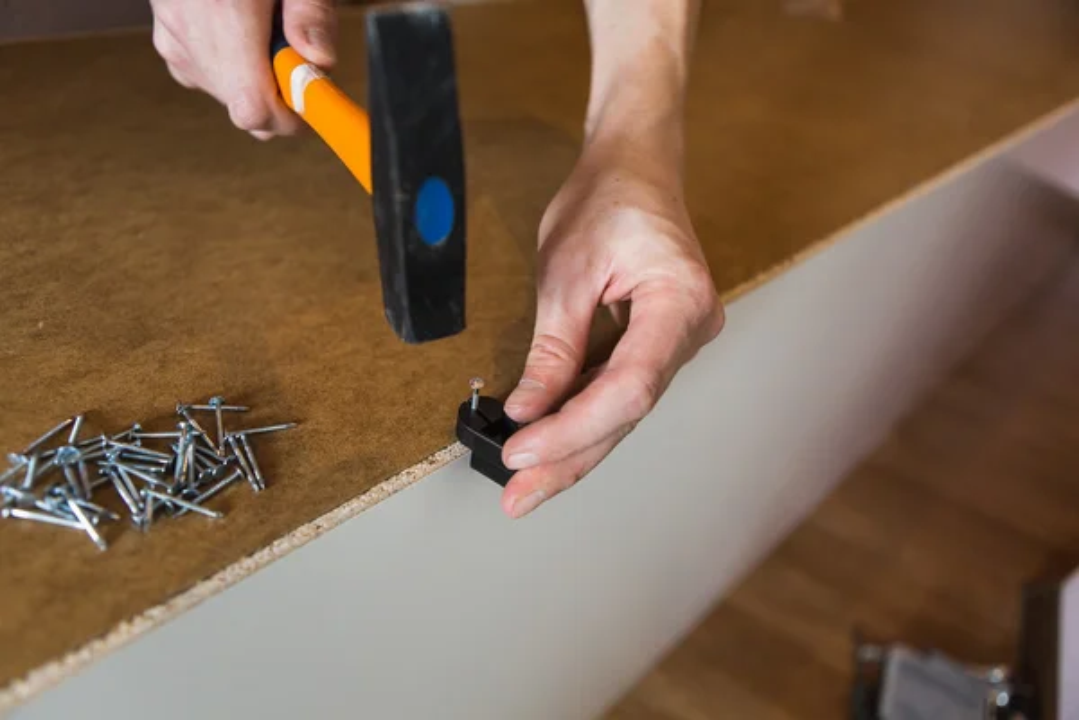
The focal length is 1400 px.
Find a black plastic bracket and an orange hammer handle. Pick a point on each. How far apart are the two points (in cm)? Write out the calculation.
Black plastic bracket: pixel (486, 436), depth ≈ 48.7 cm
Orange hammer handle: pixel (326, 110), depth ≈ 47.1 cm
Gap across the image ≈ 12.3 cm
Depth gap = 48.7 - 47.1 = 1.6 cm
Distance = √(gap across the image² + depth gap²) = √(12.3² + 1.6²) = 12.4 cm
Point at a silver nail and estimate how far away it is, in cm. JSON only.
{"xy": [182, 504], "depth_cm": 46.1}
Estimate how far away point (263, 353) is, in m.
0.532
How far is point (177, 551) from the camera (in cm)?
45.0
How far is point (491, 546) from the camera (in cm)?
55.0
